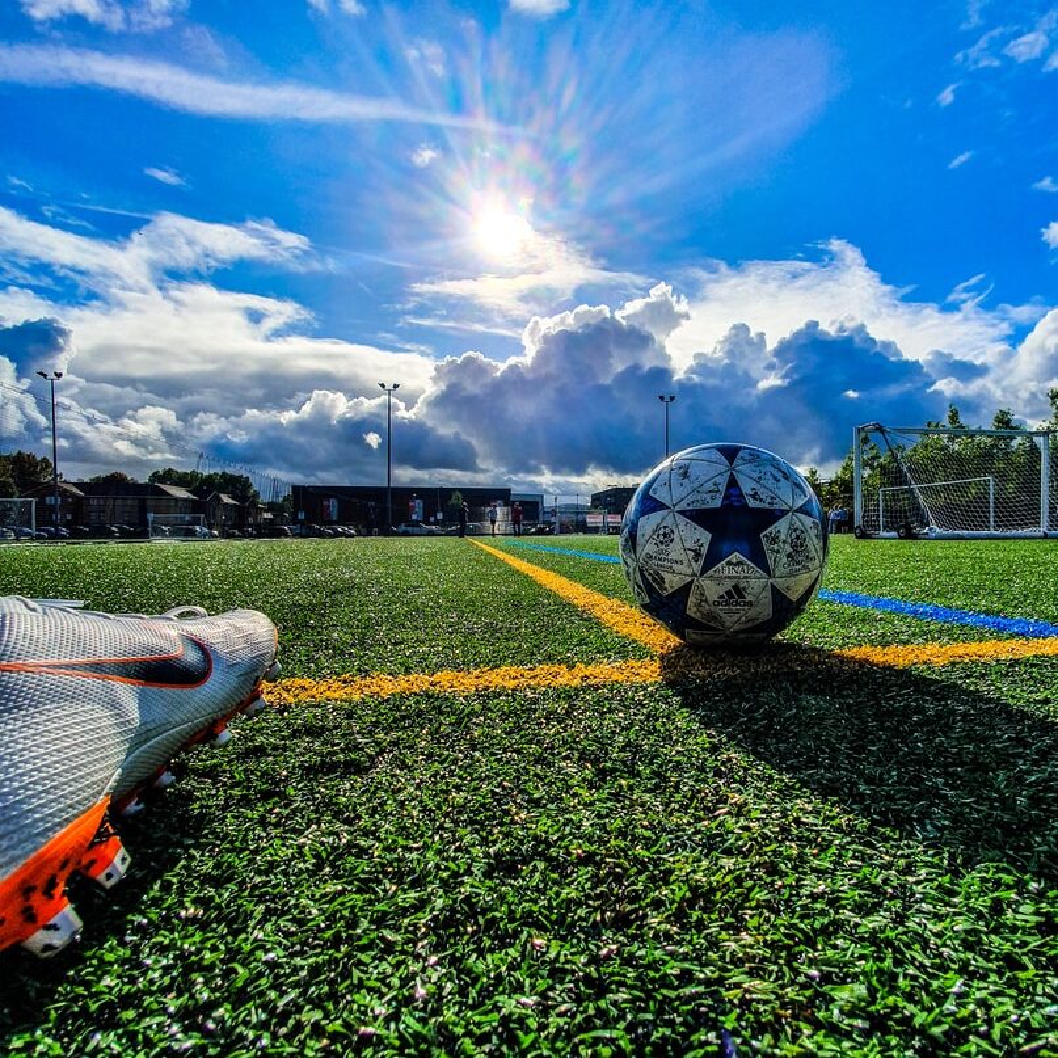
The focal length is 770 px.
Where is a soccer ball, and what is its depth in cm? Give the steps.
Position in the image: (723, 544)
Endpoints: (620, 549), (825, 536)
Size in the image = sqrt((825 - 620)^2 + (549 - 536)^2) = 205 px
Real size ≈ 22.0 cm
Depth = focal length * real size / size in the image = 770 * 22.0 / 205 = 82.6 cm
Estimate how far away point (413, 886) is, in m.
0.494
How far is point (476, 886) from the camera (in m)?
0.493
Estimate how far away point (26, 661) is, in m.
0.524
